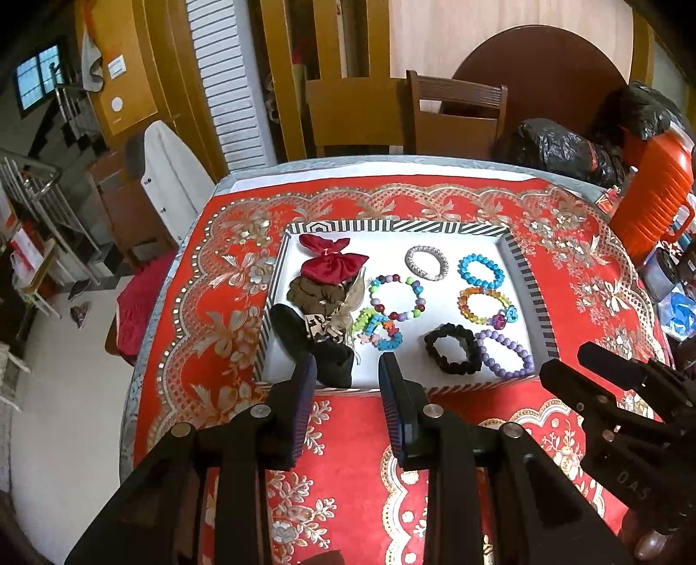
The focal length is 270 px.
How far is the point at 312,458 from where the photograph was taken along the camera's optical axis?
0.218 metres

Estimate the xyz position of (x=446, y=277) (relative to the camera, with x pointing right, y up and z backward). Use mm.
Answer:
(128, 18, -330)

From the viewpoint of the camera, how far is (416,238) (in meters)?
0.368

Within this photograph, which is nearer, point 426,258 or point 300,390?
point 300,390

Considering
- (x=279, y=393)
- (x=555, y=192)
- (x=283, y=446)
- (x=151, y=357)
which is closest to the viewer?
(x=283, y=446)

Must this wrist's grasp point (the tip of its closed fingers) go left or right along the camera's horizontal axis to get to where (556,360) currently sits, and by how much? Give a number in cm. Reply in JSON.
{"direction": "right", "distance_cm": 12.0}

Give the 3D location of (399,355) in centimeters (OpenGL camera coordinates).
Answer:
(5.5, -6.7, -27.4)

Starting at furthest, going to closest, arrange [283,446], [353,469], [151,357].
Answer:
[151,357] → [353,469] → [283,446]

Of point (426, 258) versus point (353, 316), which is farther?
point (426, 258)

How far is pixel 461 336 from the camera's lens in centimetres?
27.4

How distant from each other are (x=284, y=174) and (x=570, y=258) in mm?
584

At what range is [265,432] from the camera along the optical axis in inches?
2.81

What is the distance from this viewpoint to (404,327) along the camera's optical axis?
0.294 meters

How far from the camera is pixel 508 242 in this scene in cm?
33.6

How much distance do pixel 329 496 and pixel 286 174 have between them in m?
0.556

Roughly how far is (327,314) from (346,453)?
0.467 ft

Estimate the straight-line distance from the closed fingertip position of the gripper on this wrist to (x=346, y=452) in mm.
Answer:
148

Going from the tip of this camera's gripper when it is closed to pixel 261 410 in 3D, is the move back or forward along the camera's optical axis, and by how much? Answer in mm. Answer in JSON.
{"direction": "back", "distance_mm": 53}

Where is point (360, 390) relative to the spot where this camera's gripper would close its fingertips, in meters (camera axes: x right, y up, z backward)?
(0.011, -0.053, -0.095)

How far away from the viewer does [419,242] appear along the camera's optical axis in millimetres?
367

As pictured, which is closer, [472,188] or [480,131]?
[472,188]

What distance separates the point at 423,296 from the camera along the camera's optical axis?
0.317 m

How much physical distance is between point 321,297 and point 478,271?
0.702ft

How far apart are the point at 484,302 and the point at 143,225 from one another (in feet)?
3.462

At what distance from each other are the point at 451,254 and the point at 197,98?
1.041m

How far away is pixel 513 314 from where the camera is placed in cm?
28.3

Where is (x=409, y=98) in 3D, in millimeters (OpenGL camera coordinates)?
(202, 638, -699)
